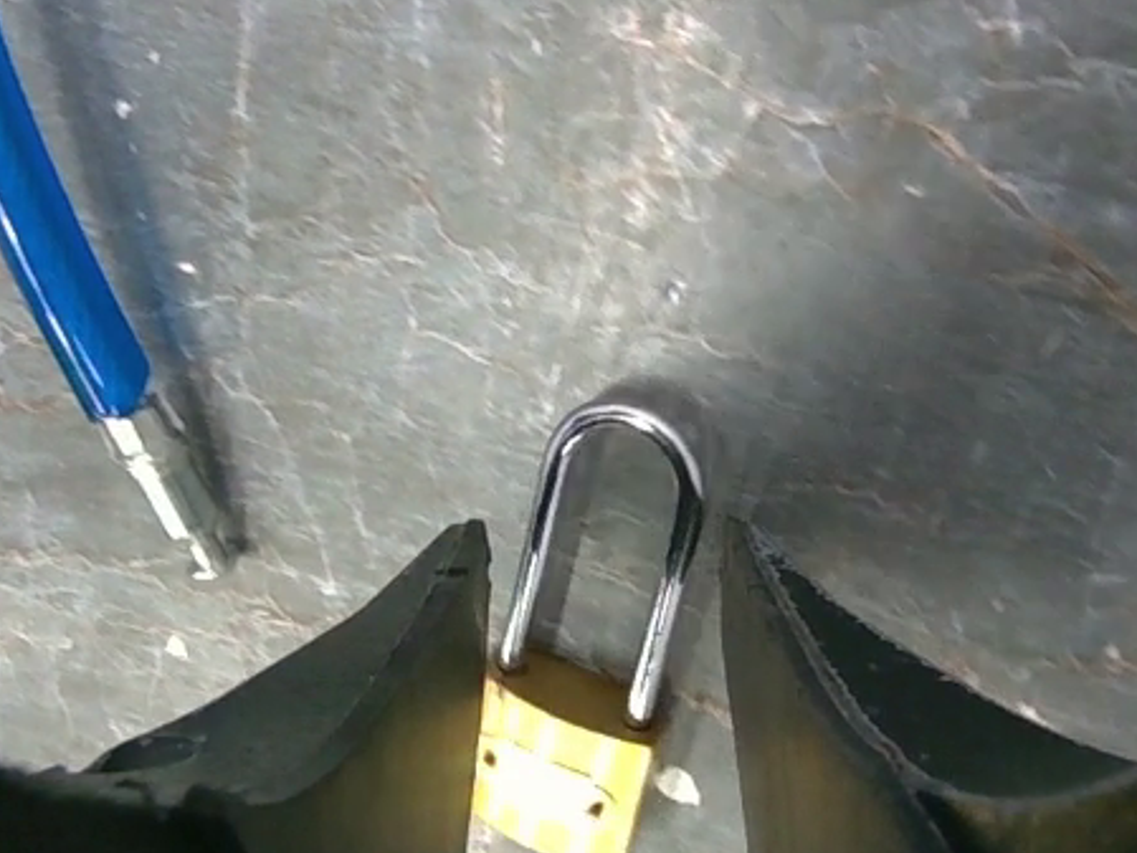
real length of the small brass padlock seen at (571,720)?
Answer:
Maybe 7.3 cm.
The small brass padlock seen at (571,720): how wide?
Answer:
Probably around 2.5 cm.
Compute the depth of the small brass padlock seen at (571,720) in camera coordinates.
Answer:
The small brass padlock seen at (571,720) sits about 15.8 cm away.
